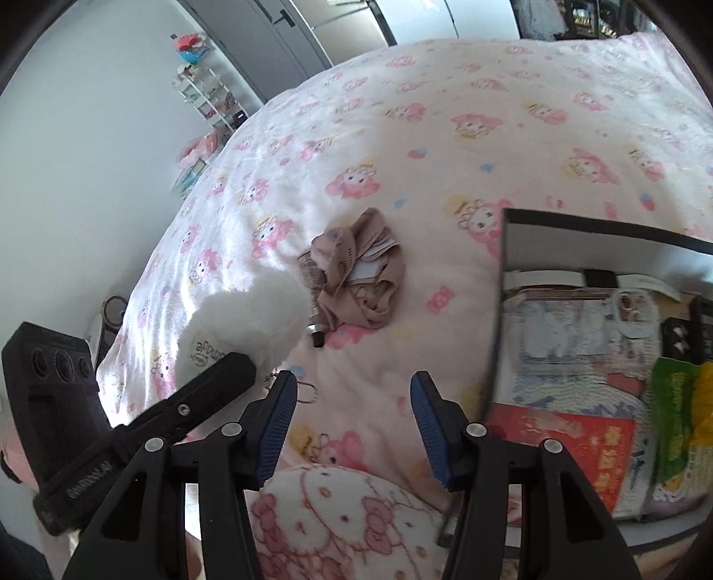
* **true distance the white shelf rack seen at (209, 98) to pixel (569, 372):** 265.7 centimeters.
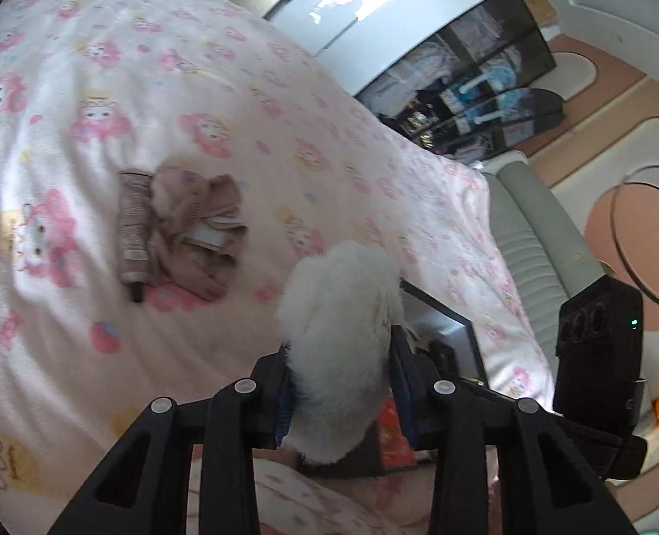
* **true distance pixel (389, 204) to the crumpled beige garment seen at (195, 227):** 57.6 centimeters.
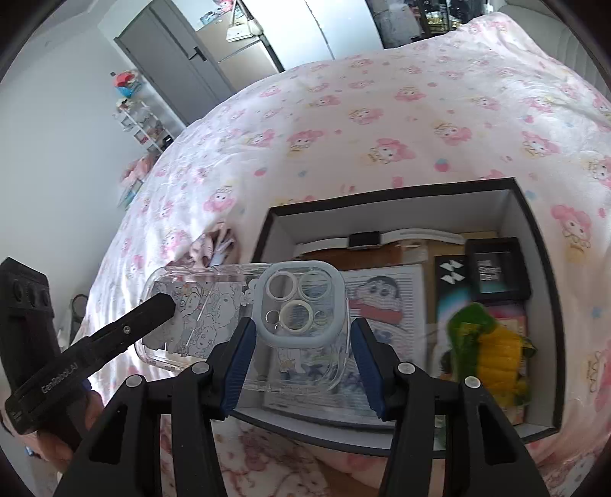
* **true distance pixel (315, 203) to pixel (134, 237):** 67.3 centimeters.
